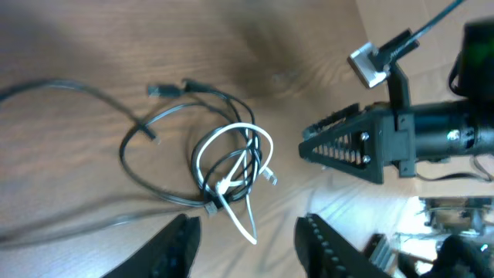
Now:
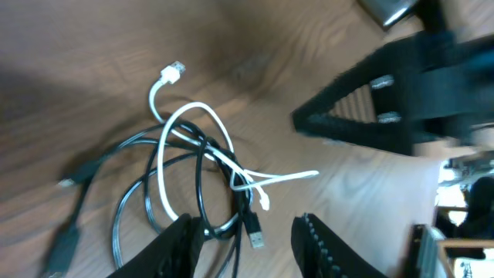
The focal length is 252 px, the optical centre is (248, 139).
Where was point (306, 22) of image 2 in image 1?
[327, 57]
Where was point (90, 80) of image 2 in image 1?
[192, 57]
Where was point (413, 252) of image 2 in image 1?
[369, 251]
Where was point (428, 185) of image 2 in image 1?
[394, 210]
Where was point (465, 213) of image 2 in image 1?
[430, 265]
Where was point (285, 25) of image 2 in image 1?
[312, 55]
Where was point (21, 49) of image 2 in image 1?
[163, 29]
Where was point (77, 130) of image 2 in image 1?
[180, 83]
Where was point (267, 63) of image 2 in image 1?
[294, 78]
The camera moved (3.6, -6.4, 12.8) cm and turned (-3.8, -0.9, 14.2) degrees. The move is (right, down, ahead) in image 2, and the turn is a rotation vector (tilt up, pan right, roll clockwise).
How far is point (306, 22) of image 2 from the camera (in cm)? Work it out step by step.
Match in image 1: (327, 57)
Lens distortion: small
With the camera's turn undone = (327, 57) rotated by (3.8, 0.9, -14.2) degrees = (308, 20)
Shift in x = 308 - 306 = 2 px, too small to triangulate
Depth: about 47.6 cm
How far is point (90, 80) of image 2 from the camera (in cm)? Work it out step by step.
Match in image 1: (192, 57)
Lens distortion: small
With the camera's turn undone = (192, 57) rotated by (3.8, 0.9, -14.2) degrees = (174, 55)
Shift in x = 174 - 90 = 84 px
Pixels from centre = 174 - 248 = -74 px
Depth = (focal length * move right - pixels from centre * move ahead) / shift = (252 * 3.6 - (-74) * 12.8) / 84 = (907.2 - (-947.2)) / 84 = 1854.4 / 84 = 22.1 cm
